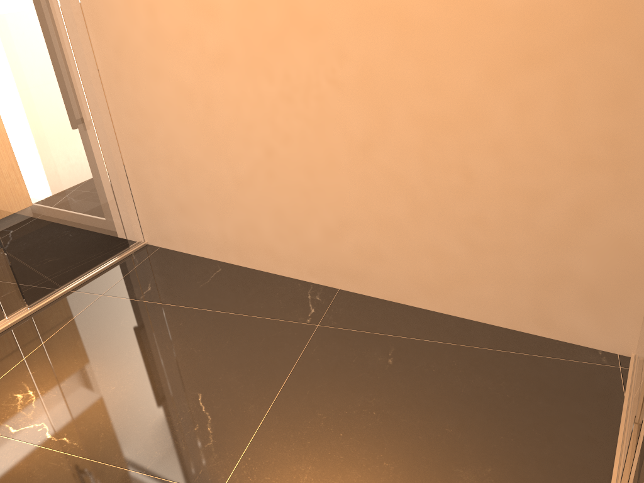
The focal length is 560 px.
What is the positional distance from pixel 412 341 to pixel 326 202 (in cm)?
81

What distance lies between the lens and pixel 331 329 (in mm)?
2714

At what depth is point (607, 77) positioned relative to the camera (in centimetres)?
193

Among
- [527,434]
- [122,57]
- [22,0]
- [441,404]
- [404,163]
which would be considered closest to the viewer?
[527,434]

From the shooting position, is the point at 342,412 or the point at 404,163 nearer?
the point at 342,412

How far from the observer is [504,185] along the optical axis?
90.4 inches

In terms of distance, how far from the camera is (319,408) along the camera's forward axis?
2.25 meters

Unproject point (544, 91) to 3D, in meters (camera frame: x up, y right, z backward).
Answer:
(0.55, 0.82, -2.06)

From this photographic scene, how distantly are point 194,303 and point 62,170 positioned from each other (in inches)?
41.7

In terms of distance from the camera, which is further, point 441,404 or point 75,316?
point 75,316

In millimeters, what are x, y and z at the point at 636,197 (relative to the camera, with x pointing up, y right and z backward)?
(164, 1162, -2058)

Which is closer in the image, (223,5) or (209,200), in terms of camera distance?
(223,5)

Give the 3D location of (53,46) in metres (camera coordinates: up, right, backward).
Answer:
(1.04, -1.43, -2.96)

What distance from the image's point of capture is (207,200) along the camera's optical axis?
3.26m

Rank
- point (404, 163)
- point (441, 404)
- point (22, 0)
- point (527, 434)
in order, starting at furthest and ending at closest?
point (22, 0), point (404, 163), point (441, 404), point (527, 434)

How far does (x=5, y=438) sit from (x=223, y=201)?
5.12ft

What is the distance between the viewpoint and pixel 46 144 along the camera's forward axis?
3019 mm

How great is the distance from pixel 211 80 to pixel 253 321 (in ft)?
4.08

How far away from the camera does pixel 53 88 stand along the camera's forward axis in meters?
3.00

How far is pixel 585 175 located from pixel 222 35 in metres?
1.75

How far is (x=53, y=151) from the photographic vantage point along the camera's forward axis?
121 inches

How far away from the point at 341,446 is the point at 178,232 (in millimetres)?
1931

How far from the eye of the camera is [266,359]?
8.40 ft
